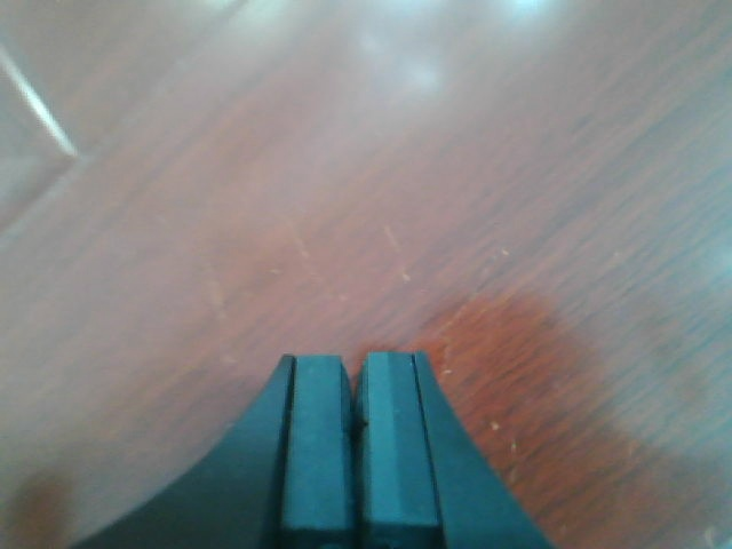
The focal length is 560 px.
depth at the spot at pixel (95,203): 18.6 cm
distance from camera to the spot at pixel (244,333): 16.1 cm
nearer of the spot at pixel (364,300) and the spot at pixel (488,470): The spot at pixel (488,470)
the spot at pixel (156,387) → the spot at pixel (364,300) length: 6.4 cm
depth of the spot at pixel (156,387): 16.2 cm
